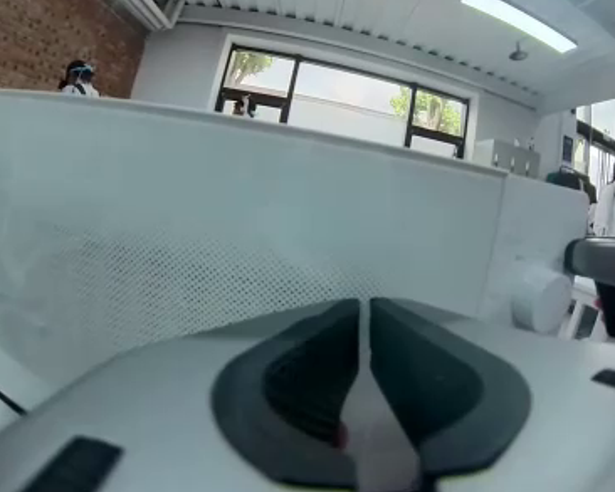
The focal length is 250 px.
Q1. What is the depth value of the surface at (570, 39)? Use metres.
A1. 0.87 meters

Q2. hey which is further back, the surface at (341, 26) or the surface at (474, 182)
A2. The surface at (341, 26)

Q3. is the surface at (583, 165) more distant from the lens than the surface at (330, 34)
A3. Yes

